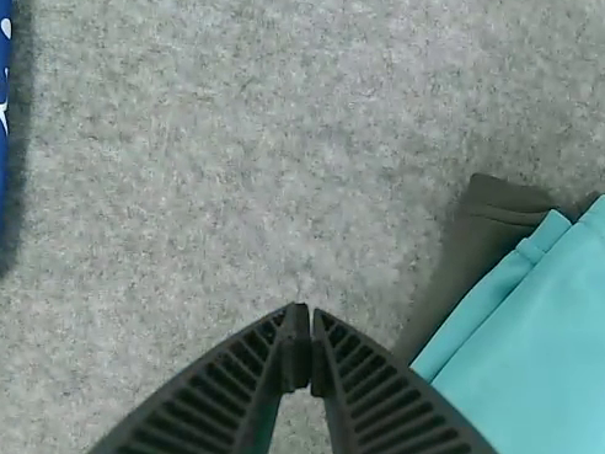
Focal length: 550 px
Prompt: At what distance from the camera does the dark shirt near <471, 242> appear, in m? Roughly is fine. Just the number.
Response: 0.29

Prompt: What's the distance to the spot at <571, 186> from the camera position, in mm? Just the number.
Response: 312

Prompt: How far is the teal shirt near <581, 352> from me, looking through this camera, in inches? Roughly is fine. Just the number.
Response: 11

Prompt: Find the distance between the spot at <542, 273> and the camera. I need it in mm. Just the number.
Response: 266

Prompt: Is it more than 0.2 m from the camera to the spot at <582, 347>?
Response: yes

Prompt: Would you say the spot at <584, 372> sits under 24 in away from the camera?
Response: yes

